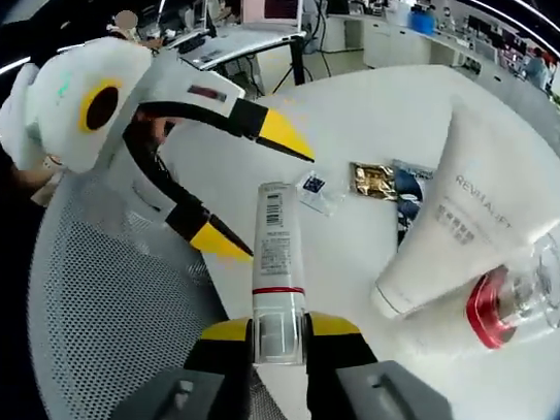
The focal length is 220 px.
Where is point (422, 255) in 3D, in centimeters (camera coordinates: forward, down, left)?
(9.7, 2.4, -7.7)

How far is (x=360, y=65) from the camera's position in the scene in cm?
232.8

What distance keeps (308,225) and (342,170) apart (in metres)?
0.099

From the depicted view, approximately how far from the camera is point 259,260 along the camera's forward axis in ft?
0.393

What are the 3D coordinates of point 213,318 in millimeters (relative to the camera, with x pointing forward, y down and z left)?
(210, 119, 73)

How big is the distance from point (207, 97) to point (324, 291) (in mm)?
193

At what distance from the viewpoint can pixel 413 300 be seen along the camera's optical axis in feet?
0.391

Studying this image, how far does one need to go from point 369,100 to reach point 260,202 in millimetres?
402

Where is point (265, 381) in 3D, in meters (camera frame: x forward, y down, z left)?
(0.154, 0.157, 0.014)

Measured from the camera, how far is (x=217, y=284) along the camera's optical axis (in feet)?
0.714

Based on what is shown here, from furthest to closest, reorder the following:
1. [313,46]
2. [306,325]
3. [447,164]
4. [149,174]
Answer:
1. [313,46]
2. [149,174]
3. [306,325]
4. [447,164]

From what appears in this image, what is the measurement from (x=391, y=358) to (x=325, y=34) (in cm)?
369.9

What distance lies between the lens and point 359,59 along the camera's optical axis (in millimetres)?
2518

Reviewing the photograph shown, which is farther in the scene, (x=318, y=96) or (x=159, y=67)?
(x=318, y=96)

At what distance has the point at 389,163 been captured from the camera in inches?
11.25

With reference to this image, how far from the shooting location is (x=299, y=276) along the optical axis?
0.374 ft

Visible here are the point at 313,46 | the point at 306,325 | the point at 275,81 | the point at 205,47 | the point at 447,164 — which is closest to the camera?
the point at 447,164

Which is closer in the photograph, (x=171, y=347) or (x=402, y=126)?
(x=171, y=347)

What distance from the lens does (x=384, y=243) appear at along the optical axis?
0.219 m

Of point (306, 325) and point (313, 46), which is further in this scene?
point (313, 46)

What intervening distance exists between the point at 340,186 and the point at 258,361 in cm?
23.0

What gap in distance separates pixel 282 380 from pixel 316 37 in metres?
3.895

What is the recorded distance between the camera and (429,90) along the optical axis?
434mm
